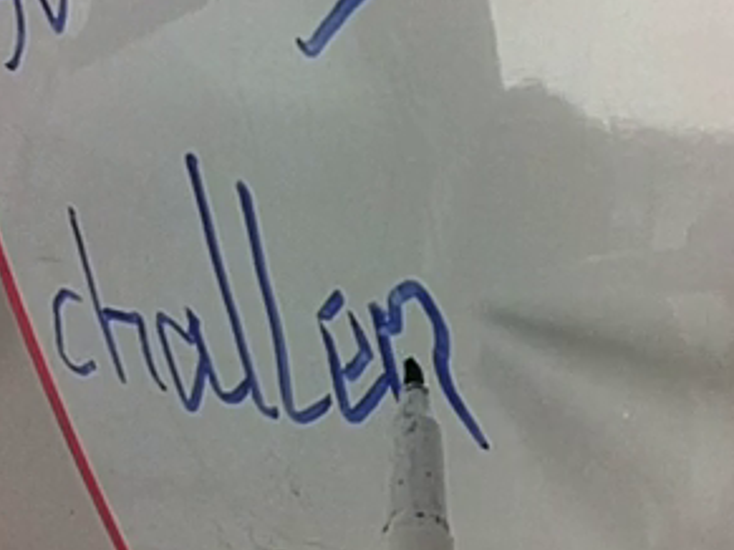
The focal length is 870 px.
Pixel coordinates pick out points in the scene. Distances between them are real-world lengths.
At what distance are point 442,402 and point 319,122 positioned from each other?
0.058 meters

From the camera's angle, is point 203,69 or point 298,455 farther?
point 298,455

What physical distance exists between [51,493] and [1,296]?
0.191m

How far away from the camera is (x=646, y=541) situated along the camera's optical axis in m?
0.151

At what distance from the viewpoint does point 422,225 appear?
6.02 inches

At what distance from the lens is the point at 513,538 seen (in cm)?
17.0

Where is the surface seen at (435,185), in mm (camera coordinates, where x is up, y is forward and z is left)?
(15, 148, -12)

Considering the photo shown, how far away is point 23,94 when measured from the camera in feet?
0.690

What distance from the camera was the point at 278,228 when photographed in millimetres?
174

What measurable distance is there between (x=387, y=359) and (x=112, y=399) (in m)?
0.107

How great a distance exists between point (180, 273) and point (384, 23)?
85mm

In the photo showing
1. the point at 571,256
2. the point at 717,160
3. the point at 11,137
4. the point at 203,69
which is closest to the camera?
the point at 717,160

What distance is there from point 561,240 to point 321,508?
0.099m

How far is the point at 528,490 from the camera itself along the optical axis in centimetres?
16.3

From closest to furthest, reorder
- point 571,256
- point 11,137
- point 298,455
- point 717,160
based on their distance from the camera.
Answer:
point 717,160
point 571,256
point 298,455
point 11,137

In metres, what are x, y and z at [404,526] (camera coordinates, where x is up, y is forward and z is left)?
(-0.034, 0.116, -0.005)

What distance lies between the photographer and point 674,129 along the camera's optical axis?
0.389 feet

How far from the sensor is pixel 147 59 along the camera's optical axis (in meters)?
0.178

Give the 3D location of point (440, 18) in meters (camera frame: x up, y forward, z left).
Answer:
(0.041, 0.134, -0.011)

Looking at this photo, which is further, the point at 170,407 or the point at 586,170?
the point at 170,407

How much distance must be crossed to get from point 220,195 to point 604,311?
0.084 meters

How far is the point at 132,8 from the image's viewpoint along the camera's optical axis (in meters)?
0.175

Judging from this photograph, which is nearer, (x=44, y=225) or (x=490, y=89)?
(x=490, y=89)
